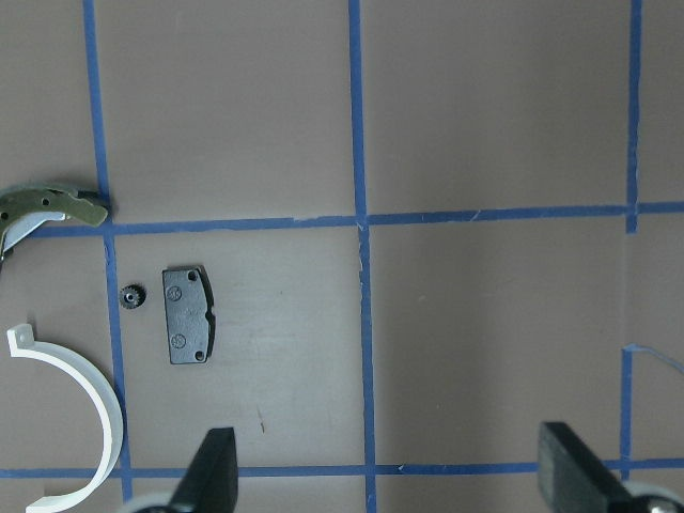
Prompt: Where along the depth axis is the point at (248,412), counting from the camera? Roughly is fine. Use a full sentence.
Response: The point at (248,412) has a depth from the camera of 48 centimeters.

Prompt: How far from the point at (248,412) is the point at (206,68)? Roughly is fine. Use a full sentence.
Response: The direct distance between the point at (206,68) and the point at (248,412) works out to 32 centimeters.

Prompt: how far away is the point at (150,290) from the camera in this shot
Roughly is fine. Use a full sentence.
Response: Relative to the camera, the point at (150,290) sits at a depth of 47 centimeters.

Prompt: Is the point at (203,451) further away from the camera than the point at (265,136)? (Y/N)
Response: N

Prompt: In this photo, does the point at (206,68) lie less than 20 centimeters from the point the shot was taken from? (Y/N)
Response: N

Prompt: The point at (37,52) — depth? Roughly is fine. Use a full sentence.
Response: The picture puts the point at (37,52) at a depth of 45 centimeters.

